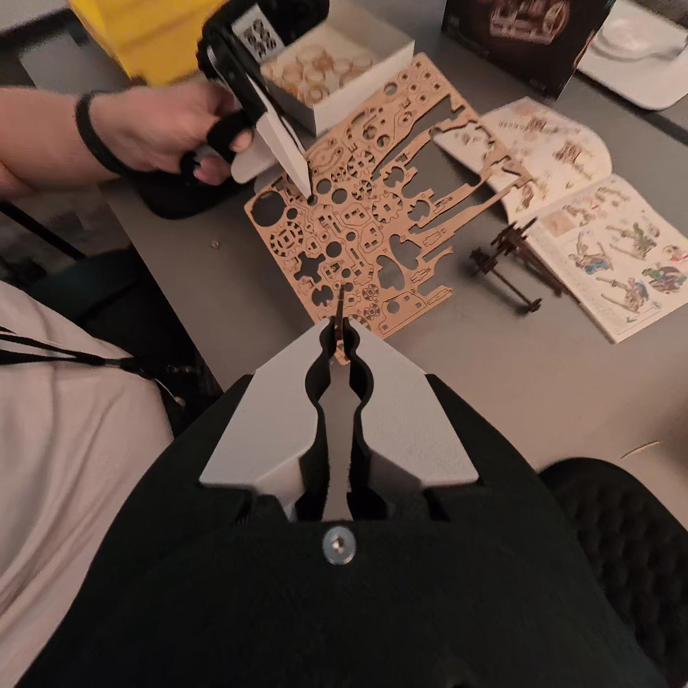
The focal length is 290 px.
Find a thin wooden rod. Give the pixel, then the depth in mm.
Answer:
(339, 305), 176 mm

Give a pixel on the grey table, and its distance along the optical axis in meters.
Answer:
(502, 372), 0.260 meters

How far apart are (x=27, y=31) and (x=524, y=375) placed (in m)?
3.13

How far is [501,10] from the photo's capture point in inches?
13.71

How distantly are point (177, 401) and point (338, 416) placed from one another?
0.26 meters

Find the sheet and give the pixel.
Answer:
(394, 238)

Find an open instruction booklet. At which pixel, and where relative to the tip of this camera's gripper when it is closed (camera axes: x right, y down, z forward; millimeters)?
(603,253), offset (265, -79, 140)

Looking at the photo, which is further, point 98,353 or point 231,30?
point 98,353

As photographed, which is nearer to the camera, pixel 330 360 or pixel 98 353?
pixel 330 360

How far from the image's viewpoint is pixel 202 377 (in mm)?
409

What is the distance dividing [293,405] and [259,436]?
0.01 meters

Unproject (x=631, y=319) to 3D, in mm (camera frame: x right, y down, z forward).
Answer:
(269, -23, 270)

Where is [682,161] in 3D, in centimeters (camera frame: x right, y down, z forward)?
(38.6, -20.9, 32.9)

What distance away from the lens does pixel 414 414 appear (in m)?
0.08

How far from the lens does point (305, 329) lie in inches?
11.02

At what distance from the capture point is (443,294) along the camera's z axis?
20.9cm

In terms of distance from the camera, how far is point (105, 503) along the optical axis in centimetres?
25.3

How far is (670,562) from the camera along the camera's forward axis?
0.638ft

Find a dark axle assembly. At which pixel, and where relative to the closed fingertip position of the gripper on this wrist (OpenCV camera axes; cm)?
(487, 263), offset (13.6, -6.3, 11.9)

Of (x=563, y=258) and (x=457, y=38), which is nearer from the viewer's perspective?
(x=563, y=258)

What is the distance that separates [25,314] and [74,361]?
0.07 meters

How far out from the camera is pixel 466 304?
28.3 cm

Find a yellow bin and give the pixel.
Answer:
(149,37)
